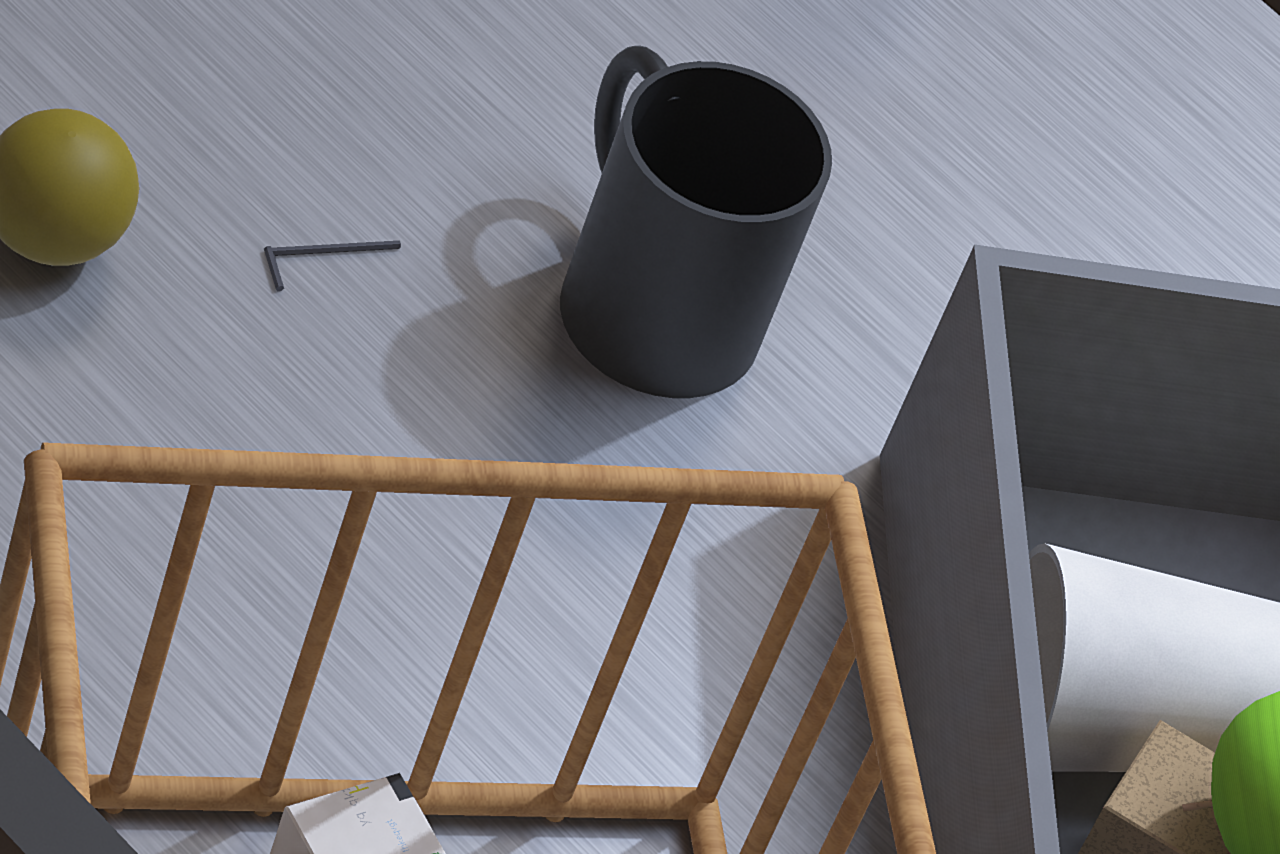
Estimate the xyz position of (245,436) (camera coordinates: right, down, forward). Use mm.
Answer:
(-141, 3, 1704)

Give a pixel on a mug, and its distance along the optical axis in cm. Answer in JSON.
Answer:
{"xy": [674, 257], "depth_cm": 170.9}

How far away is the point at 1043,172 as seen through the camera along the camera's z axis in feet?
6.199

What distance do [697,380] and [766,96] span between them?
0.108 metres

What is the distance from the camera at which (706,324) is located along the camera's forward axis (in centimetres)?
173.4

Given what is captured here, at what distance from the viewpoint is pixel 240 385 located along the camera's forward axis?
1.718 m

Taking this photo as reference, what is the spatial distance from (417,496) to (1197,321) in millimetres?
286

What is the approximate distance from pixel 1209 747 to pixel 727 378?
237 mm

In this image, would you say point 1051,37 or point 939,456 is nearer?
point 939,456

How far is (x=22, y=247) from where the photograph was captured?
5.598 feet

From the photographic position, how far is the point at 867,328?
1.812m

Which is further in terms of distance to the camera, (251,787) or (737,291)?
(737,291)

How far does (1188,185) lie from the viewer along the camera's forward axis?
1905 mm

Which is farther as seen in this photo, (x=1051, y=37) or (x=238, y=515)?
(x=1051, y=37)

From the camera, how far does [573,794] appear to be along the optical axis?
63.87 inches

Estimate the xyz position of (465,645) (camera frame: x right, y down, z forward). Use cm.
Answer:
(-5.6, 7.1, 154.2)

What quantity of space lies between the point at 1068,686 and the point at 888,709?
19.4cm

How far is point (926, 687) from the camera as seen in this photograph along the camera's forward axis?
1.668 metres
